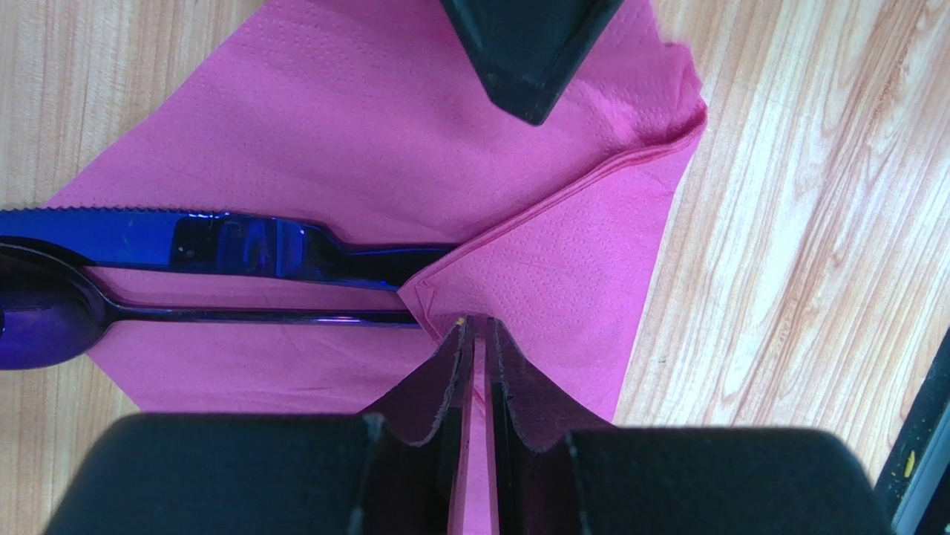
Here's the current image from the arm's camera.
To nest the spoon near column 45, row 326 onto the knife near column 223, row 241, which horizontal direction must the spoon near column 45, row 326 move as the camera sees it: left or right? right
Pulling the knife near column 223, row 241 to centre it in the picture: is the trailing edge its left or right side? left
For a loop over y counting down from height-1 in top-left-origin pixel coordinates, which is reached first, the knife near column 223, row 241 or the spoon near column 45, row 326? the spoon
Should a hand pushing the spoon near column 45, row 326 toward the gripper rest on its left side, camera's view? yes
